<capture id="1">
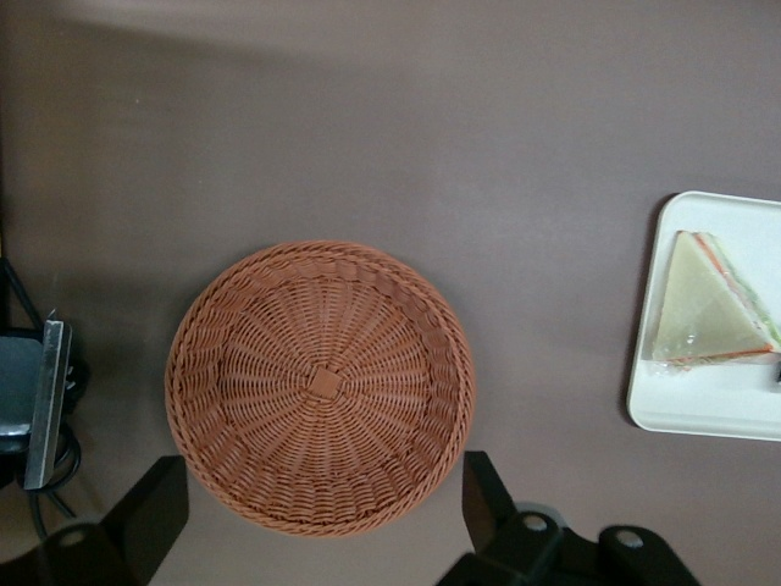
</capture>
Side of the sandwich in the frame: right.
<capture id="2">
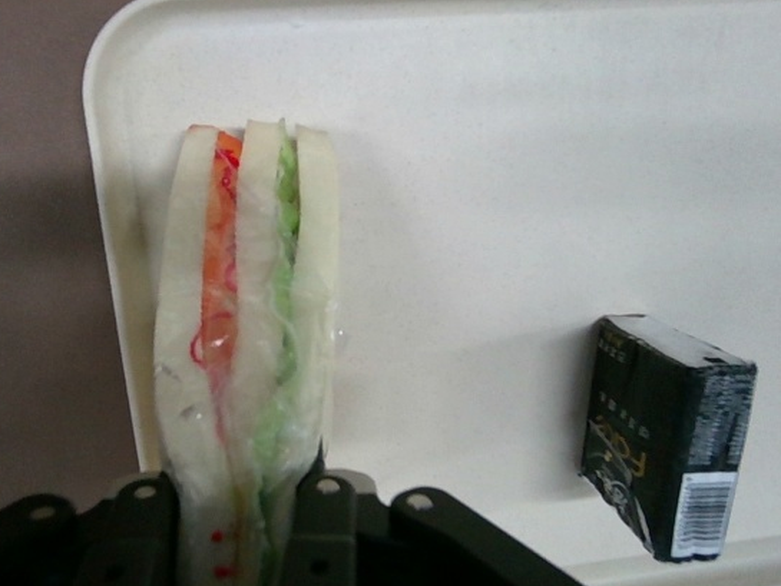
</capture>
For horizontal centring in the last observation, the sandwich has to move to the right.
